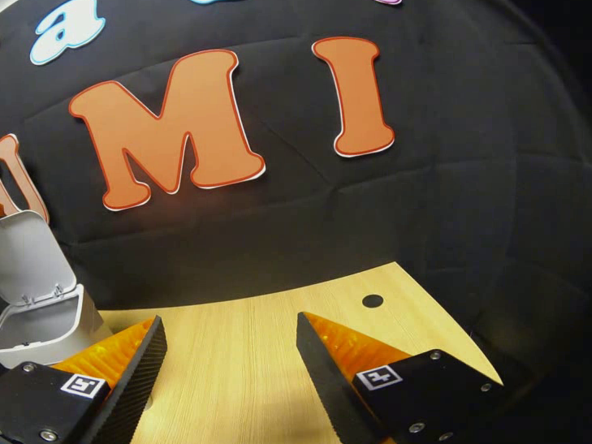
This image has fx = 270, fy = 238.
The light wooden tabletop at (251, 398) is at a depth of 39.5 cm.
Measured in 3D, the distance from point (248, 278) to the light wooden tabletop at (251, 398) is 31.8 cm.
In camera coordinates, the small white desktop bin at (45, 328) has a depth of 30.0 cm.
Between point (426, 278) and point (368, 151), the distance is 51.8 cm.
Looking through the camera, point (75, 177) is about 38.7 cm away.
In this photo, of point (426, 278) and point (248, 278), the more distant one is point (426, 278).
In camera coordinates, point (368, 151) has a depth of 51.5 cm.
